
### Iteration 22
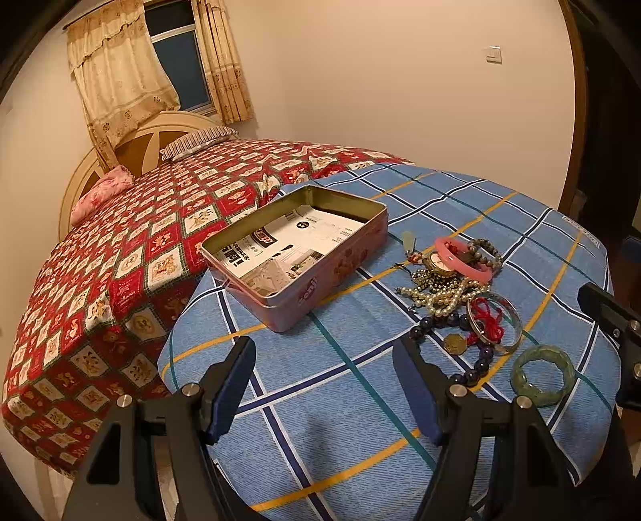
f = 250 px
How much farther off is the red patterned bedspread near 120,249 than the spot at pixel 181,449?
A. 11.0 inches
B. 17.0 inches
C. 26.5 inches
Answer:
B
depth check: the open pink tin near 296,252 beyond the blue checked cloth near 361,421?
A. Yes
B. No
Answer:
A
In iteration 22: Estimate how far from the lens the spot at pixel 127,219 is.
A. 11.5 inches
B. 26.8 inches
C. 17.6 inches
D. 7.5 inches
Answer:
B
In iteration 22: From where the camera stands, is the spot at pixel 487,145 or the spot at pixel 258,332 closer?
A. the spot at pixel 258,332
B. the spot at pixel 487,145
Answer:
A

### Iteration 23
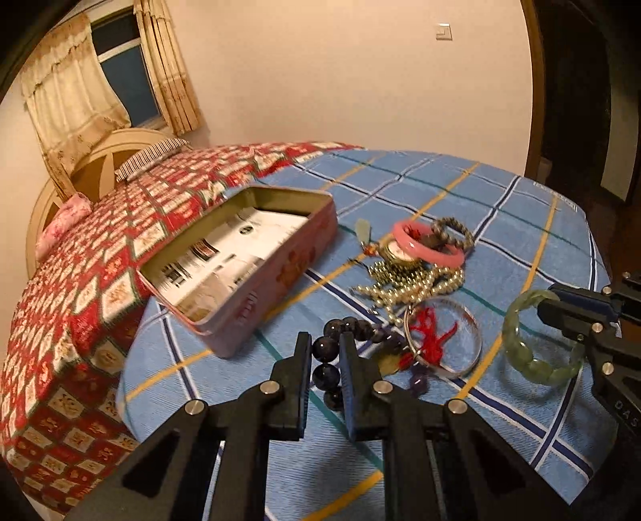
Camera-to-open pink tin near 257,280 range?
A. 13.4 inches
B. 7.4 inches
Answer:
B
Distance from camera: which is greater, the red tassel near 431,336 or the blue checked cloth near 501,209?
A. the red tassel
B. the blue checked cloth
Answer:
B
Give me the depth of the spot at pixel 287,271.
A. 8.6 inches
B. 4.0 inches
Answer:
A
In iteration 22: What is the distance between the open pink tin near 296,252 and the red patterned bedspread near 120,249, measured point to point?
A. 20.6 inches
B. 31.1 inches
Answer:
A
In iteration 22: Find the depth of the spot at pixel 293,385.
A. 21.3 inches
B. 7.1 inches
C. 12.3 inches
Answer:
B
